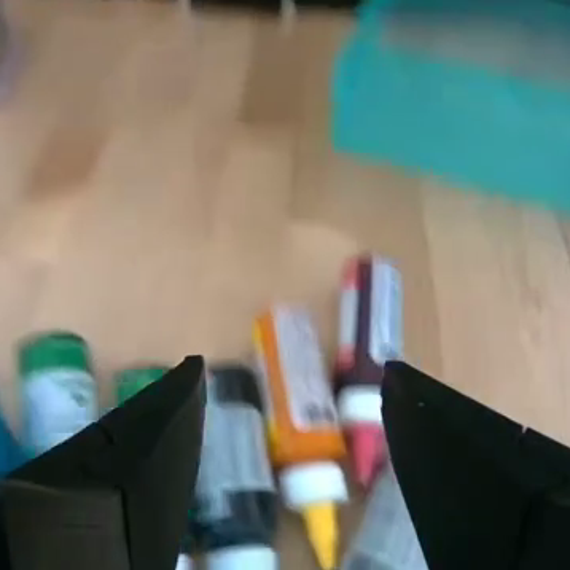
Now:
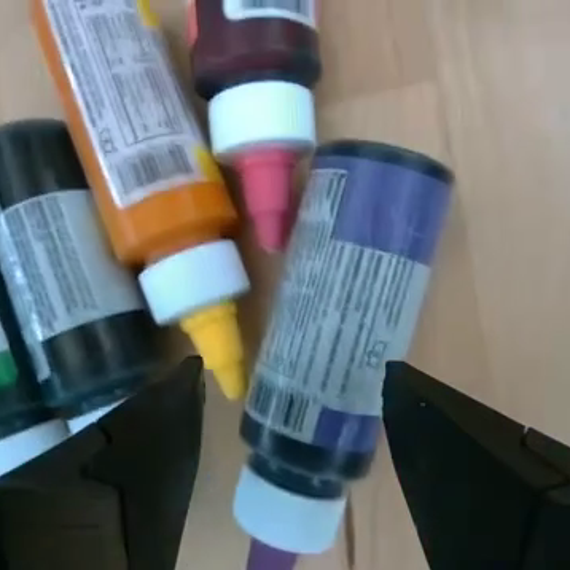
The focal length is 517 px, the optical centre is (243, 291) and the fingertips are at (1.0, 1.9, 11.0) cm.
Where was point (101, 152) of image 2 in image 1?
[290, 396]
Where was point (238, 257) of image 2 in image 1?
[342, 479]
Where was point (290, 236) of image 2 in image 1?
[376, 479]
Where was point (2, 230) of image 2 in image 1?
[217, 420]
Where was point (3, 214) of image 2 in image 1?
[222, 412]
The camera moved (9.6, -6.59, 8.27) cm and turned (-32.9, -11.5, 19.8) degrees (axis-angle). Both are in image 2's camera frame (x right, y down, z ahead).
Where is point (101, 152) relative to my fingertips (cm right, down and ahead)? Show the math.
Match in image 1: (290, 396)
Lens distortion: small
With the camera's turn undone = (290, 396) rotated by (32.9, 11.5, -19.8) degrees = (387, 45)
Parallax in x = 387 - 101 = 286 px
Pixels from centre = 387 - 243 = 144 px
Depth = (focal length · move right - pixels from centre · move ahead) / parallax = (517 · 9.6 - 144 · 8.27) / 286 = (4963.2 - 1190.88) / 286 = 3772.32 / 286 = 13.2 cm
Right of the camera = (x - centre x) · depth / focal length = (101 - 243) · 13.2 / 517 = -3.6 cm
Down from the camera = (y - centre y) · depth / focal length = (152 - 291) · 13.2 / 517 = -3.5 cm
From the fingertips = (right, down, depth) - fingertips = (-3.6, -3.5, 13.2) - (1.0, 1.9, 11.0) = (-4.6, -5.4, 2.2) cm
Between the fingers? no
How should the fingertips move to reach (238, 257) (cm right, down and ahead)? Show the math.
Match in image 1: (342, 479)
Lens distortion: small
With the camera's turn undone = (342, 479) rotated by (32.9, 11.5, -19.8) degrees = (462, 113)
Parallax in x = 462 - 238 = 224 px
Pixels from centre = 462 - 243 = 219 px
Depth = (focal length · move right - pixels from centre · move ahead) / parallax = (517 · 9.6 - 219 · 8.27) / 224 = (4963.2 - 1811.13) / 224 = 3152.07 / 224 = 14.1 cm
Right of the camera = (x - centre x) · depth / focal length = (238 - 243) · 14.1 / 517 = -0.1 cm
Down from the camera = (y - centre y) · depth / focal length = (257 - 291) · 14.1 / 517 = -0.9 cm
From the fingertips = (right, down, depth) - fingertips = (-0.1, -0.9, 14.1) - (1.0, 1.9, 11.0) = (-1.1, -2.8, 3.1) cm
Between the fingers? no
